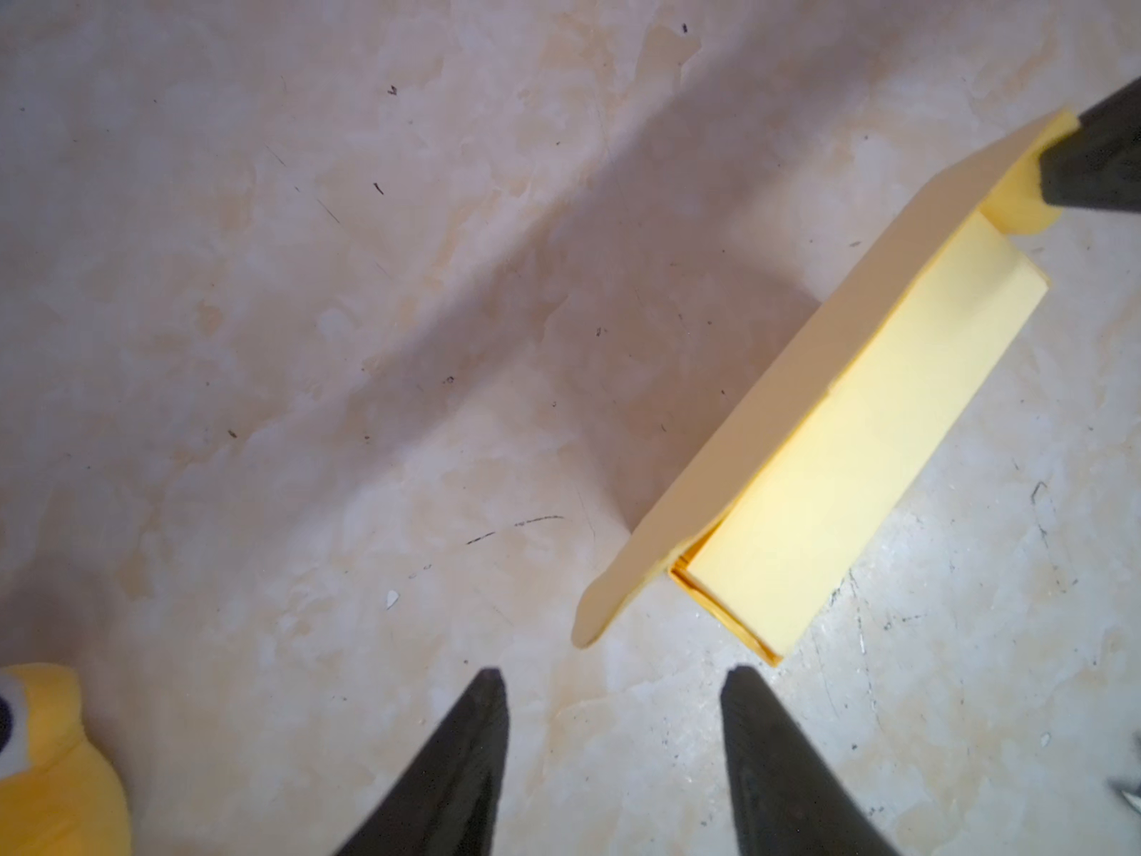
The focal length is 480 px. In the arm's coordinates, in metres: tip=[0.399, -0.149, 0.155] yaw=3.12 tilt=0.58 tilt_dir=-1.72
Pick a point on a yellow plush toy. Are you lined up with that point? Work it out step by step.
Yellow plush toy: at (47, 771)
Where the gripper would land: (586, 568)
Offset right in the picture ≈ -0.190 m
Offset up in the picture ≈ -0.052 m
Picture right, in the arm's axes = (cos(yaw), sin(yaw)) = (cos(3.12), sin(3.12)) = (-1.000, 0.022)
Picture up, in the arm's axes = (-sin(yaw), cos(yaw)) = (-0.022, -1.000)
Move = offset right × picture right + offset up × picture up = -0.190 × (-1.000, 0.022) + (-0.052) × (-0.022, -1.000) = (0.191, 0.048) m
Target = tip + move = (0.399, -0.149) + (0.191, 0.048) = (0.590, -0.101) m
Distance to move = √(0.191² + 0.048²) = 0.197 m
Lined up (within 0.02 m)? 0.197 ≥ 0.02, so no
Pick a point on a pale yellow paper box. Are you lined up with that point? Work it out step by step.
Pale yellow paper box: at (760, 527)
Where the gripper would land: (586, 568)
Offset right in the picture ≈ 0.047 m
Offset up in the picture ≈ 0.027 m
Picture right, in the arm's axes = (cos(yaw), sin(yaw)) = (cos(3.12), sin(3.12)) = (-1.000, 0.022)
Picture up, in the arm's axes = (-sin(yaw), cos(yaw)) = (-0.022, -1.000)
Move = offset right × picture right + offset up × picture up = 0.047 × (-1.000, 0.022) + 0.027 × (-0.022, -1.000) = (-0.048, -0.026) m
Target = tip + move = (0.399, -0.149) + (-0.048, -0.026) = (0.351, -0.175) m
Distance to move = √((-0.048)² + (-0.026)²) = 0.055 m
Lined up (within 0.02 m)? 0.055 ≥ 0.02, so no
